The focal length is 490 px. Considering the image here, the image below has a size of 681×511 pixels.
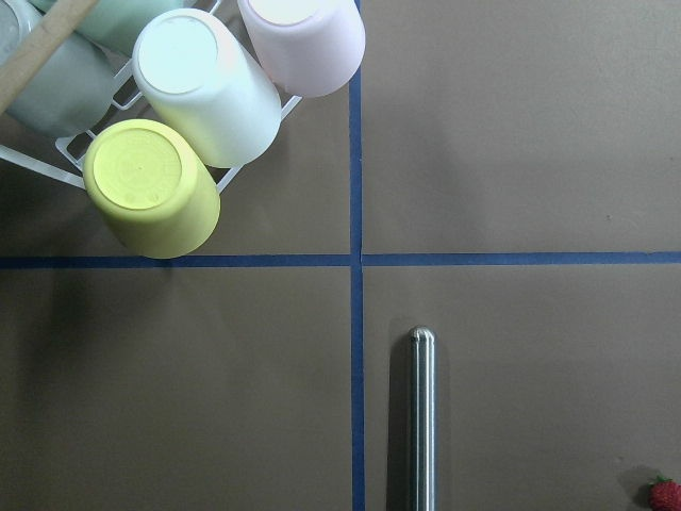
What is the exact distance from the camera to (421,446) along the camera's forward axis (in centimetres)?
37.7

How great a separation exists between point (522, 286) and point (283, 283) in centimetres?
19.4

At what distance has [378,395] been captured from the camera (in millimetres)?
396

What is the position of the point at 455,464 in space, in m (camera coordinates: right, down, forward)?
(0.091, 0.163, 0.391)

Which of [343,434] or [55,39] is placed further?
[343,434]

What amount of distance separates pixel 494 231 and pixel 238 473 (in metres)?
0.283

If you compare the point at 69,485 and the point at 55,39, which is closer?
the point at 55,39

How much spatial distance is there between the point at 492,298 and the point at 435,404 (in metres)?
0.095

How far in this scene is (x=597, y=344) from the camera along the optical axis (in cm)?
39.4

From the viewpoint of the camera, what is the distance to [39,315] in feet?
1.342

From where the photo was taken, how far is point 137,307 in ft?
1.336

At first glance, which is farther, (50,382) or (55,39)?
(50,382)

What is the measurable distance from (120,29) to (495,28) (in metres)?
0.291

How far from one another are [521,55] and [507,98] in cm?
3.9

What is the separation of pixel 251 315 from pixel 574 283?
0.262 m

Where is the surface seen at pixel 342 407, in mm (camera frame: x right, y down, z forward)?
(1, 119, 396)

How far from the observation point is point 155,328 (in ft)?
1.330

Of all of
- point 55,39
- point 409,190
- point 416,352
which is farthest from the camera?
point 409,190

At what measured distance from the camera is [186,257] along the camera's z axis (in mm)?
409

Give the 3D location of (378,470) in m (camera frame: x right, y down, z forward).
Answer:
(0.029, 0.167, 0.392)

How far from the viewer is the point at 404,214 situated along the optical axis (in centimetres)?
40.6

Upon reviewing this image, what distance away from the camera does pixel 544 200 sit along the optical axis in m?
0.403

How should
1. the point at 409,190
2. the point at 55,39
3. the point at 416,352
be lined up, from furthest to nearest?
the point at 409,190, the point at 416,352, the point at 55,39
